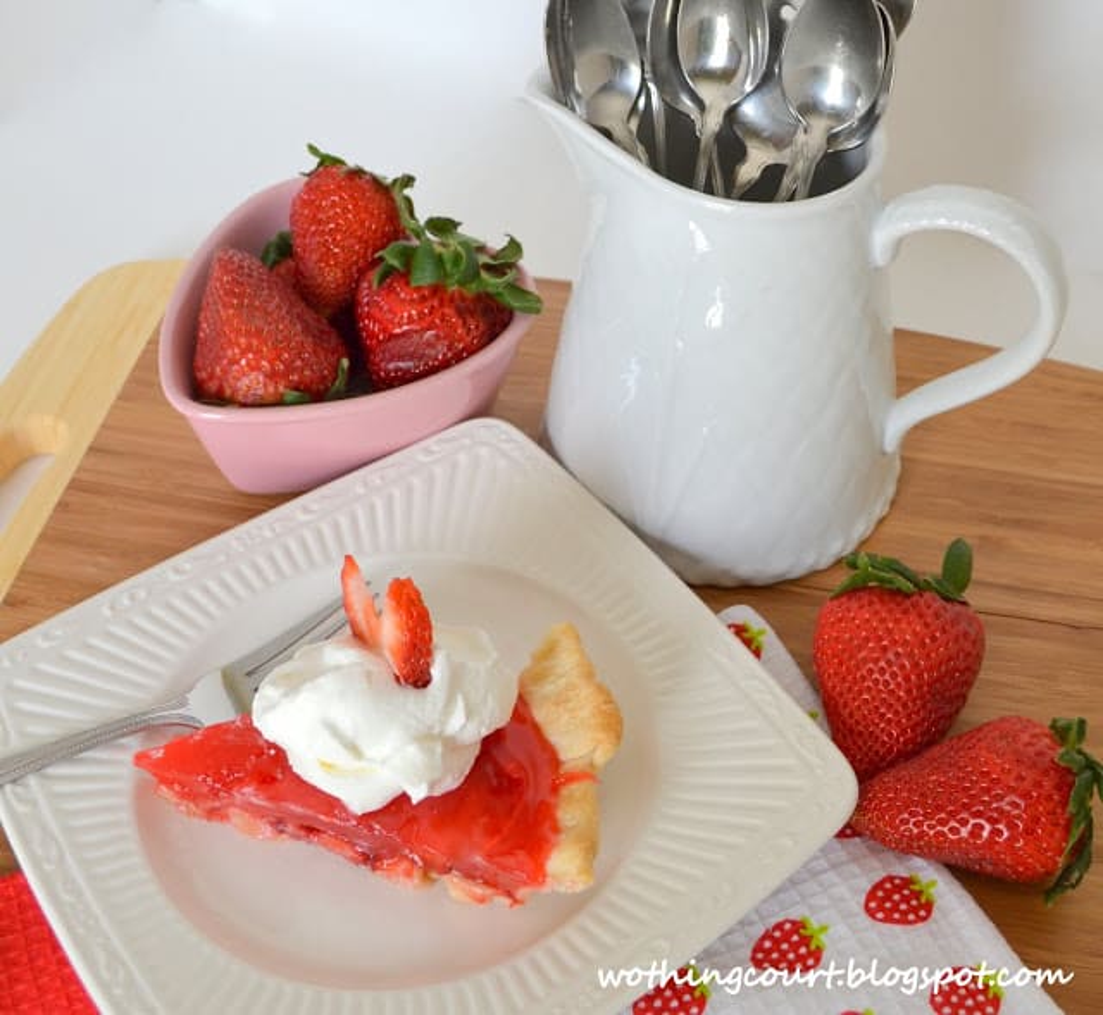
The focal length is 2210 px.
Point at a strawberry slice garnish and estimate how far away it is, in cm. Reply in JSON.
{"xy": [392, 624], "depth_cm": 52.1}
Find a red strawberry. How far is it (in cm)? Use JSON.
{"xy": [993, 802], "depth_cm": 52.9}
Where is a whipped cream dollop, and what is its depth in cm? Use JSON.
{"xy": [385, 717], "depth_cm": 52.0}
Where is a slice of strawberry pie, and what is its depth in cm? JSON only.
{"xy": [414, 753], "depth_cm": 51.7}
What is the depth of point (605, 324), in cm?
58.9
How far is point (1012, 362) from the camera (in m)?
0.572
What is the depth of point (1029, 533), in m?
0.646
